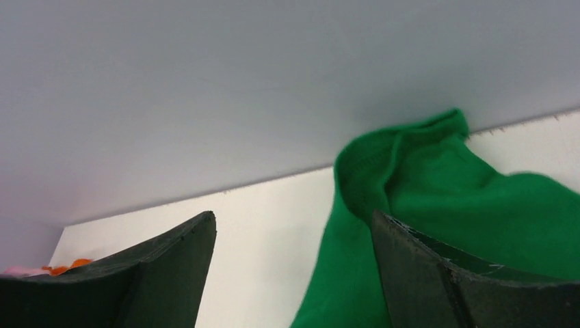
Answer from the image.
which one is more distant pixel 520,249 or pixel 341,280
pixel 341,280
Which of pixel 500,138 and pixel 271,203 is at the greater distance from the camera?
pixel 271,203
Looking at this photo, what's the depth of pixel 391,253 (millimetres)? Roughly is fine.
114
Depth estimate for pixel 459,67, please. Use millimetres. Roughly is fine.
119
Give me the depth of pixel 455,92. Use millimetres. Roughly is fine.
131
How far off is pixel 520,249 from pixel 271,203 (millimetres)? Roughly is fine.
153
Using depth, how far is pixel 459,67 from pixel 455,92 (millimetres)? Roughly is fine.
15
